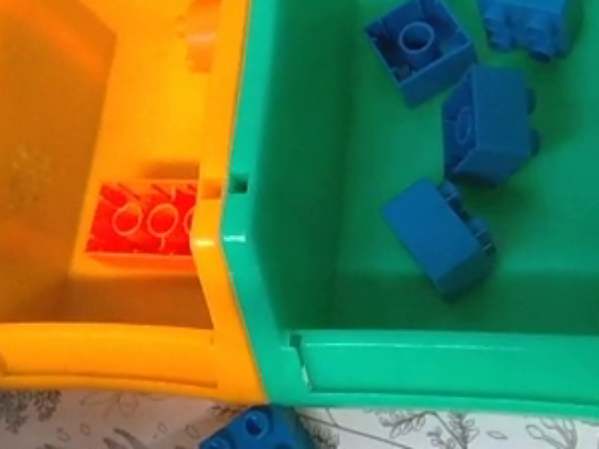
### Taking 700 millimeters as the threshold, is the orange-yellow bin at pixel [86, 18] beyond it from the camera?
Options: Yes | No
No

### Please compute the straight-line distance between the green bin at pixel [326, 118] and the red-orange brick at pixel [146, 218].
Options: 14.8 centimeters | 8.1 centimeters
8.1 centimeters

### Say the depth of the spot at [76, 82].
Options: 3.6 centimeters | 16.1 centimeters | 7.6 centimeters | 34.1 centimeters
34.1 centimeters

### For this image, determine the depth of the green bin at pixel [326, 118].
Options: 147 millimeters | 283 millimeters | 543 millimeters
283 millimeters

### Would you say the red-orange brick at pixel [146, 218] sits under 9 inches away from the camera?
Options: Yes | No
No

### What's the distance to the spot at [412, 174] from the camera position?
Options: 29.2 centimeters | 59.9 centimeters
29.2 centimeters

